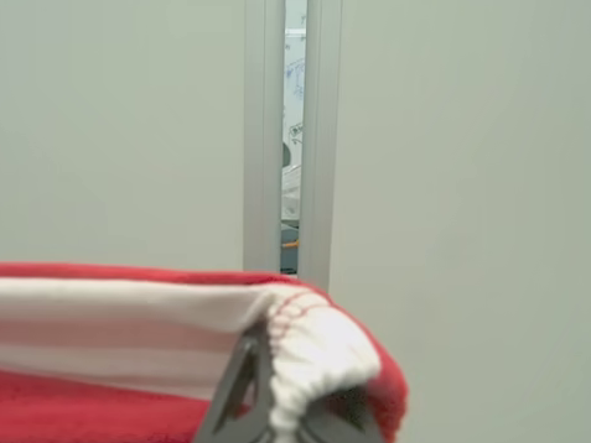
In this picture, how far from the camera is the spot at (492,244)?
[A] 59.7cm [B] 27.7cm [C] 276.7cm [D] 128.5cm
A
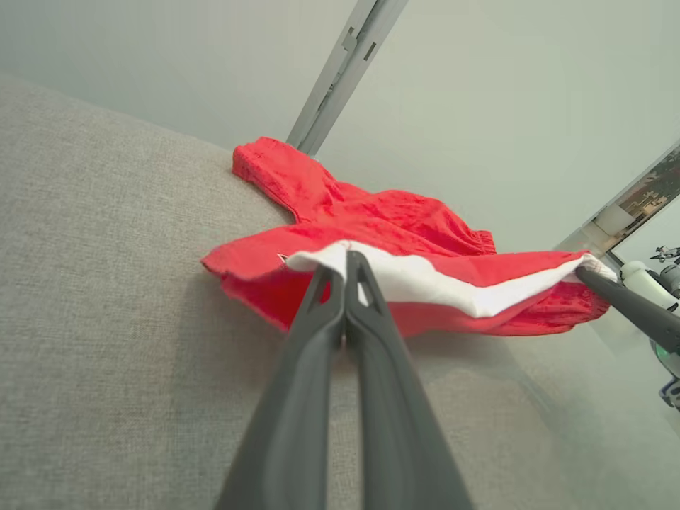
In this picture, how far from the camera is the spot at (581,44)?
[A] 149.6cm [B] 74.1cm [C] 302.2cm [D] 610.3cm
B
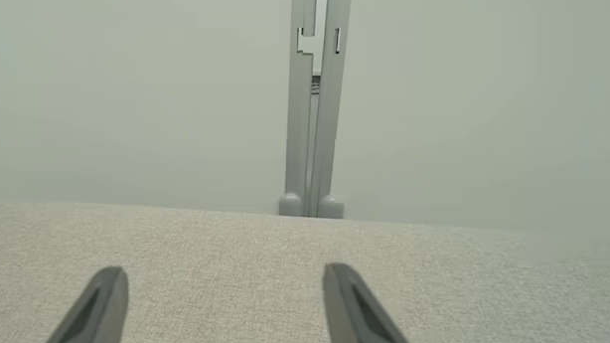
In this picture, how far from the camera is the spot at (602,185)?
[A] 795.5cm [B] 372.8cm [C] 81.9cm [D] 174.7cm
C
